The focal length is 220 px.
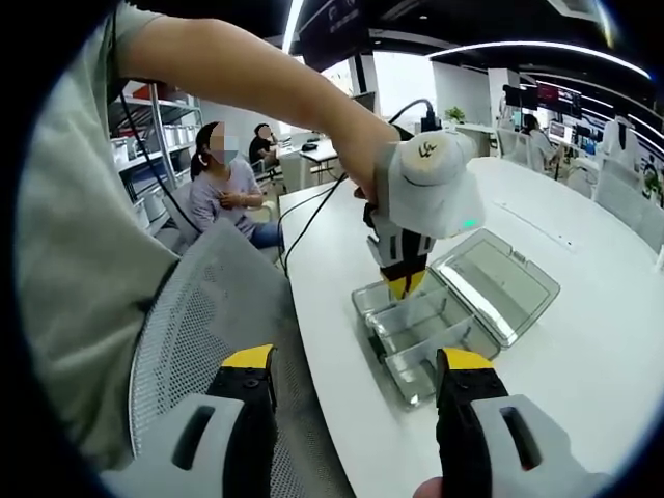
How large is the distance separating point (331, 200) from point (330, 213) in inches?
3.64

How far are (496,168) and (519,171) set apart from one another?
0.133 m

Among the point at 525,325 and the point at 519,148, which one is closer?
the point at 525,325

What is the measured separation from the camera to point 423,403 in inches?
7.28

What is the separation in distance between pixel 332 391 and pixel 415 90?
16.849 feet

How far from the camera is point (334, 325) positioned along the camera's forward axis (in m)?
0.295

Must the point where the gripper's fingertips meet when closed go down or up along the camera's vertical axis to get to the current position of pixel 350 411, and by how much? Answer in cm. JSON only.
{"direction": "down", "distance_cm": 11.7}

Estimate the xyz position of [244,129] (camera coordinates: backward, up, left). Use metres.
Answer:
(-2.897, 2.031, 1.709)

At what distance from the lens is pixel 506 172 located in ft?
2.489

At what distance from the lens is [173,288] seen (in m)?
0.177

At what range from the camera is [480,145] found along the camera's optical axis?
9.970 feet

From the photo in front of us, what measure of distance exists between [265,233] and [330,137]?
3.599 feet

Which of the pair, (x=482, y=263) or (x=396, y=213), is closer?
(x=396, y=213)

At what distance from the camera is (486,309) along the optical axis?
0.223 m

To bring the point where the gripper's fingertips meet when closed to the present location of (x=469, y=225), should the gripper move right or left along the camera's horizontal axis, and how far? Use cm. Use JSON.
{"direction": "right", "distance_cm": 7.4}

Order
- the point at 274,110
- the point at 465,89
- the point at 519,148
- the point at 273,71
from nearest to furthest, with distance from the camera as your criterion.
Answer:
the point at 273,71 < the point at 274,110 < the point at 519,148 < the point at 465,89

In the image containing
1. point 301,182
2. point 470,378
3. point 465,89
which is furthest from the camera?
point 465,89

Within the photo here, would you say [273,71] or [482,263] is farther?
[482,263]

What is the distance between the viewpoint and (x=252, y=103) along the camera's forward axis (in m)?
0.145

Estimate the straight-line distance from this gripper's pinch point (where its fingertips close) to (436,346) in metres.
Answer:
0.128

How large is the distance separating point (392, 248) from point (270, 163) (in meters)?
3.385

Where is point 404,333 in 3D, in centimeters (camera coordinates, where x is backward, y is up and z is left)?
(-26.4, -10.5, -7.3)

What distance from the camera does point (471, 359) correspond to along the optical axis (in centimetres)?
8.4

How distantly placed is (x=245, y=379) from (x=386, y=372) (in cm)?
19.8

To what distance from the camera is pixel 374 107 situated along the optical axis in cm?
75.3

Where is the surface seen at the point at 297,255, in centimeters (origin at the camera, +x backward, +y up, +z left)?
(-45.0, -0.7, 10.6)

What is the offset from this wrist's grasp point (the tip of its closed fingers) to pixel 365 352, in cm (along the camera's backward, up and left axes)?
(-12.6, -7.0, -1.1)
